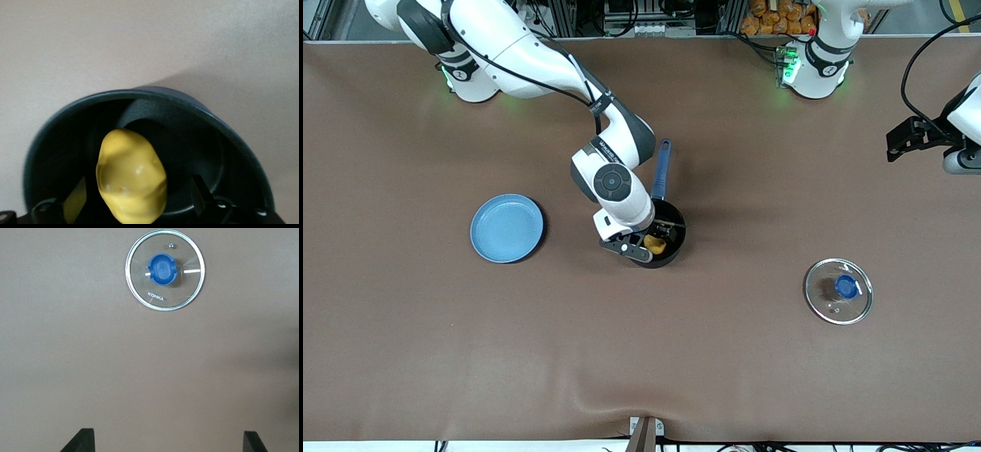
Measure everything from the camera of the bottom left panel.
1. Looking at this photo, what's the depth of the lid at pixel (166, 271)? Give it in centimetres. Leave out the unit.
50.5
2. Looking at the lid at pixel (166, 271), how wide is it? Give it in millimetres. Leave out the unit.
170
